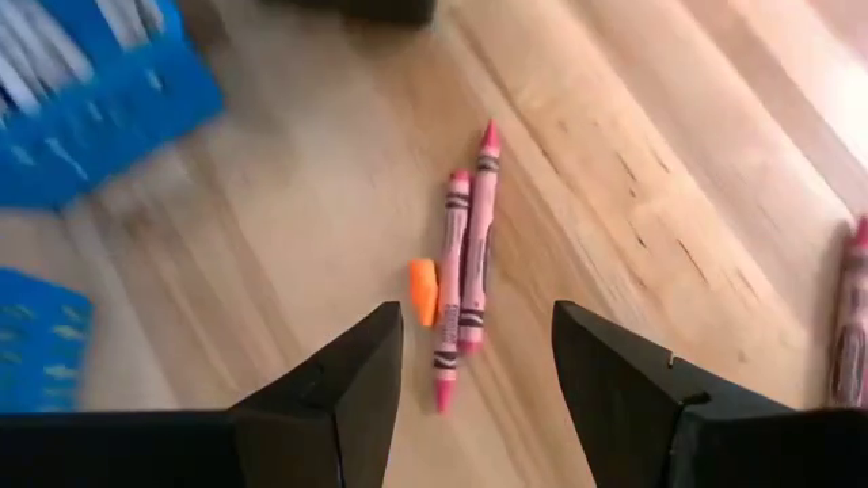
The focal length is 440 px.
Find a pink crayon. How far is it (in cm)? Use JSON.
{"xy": [471, 320], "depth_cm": 17.0}
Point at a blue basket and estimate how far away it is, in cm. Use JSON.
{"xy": [113, 117], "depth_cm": 14.8}
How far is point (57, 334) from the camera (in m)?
0.156
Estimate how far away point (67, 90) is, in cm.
13.3
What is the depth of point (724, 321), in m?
0.168
